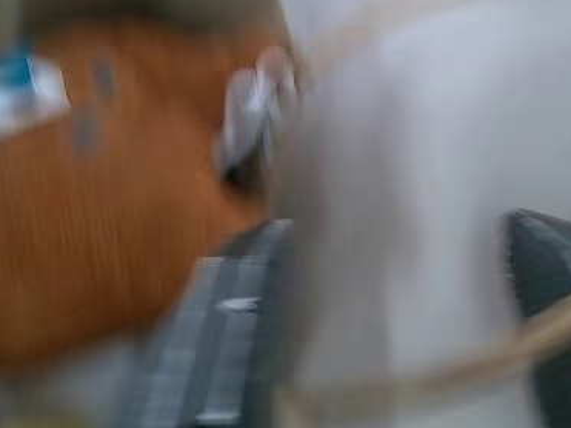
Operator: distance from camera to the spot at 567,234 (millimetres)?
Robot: approx. 83 millimetres
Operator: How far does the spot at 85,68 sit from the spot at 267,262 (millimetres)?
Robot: approx. 81 millimetres
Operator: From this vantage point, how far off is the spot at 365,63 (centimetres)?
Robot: approx. 17.1 centimetres
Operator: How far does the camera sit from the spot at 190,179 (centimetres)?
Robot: approx. 12.4 centimetres
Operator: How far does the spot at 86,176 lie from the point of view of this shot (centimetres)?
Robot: approx. 12.7 centimetres
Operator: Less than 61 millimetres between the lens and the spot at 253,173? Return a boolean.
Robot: false
